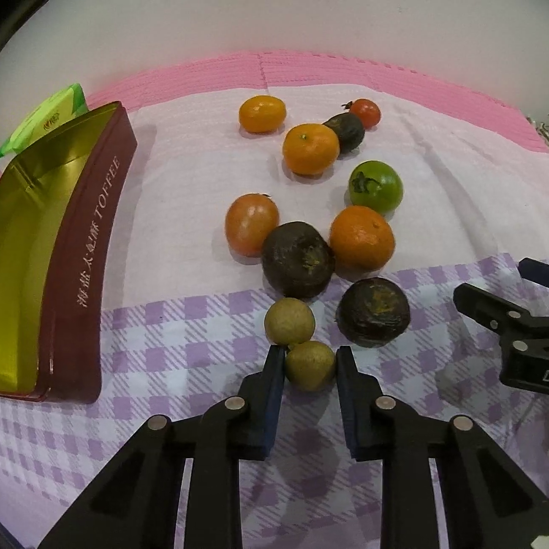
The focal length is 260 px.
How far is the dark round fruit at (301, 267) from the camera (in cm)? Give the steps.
Real size: about 3.8 cm
Endpoints: (272, 230), (320, 292)
Size in the image = sqrt((320 - 272)^2 + (292 - 230)^2) = 78 px
Distance from the camera = focal length * real size / size in the image = 260 * 3.8 / 78 = 12.7 cm
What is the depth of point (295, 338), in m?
0.117
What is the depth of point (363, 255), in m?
0.130
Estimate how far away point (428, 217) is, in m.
0.181
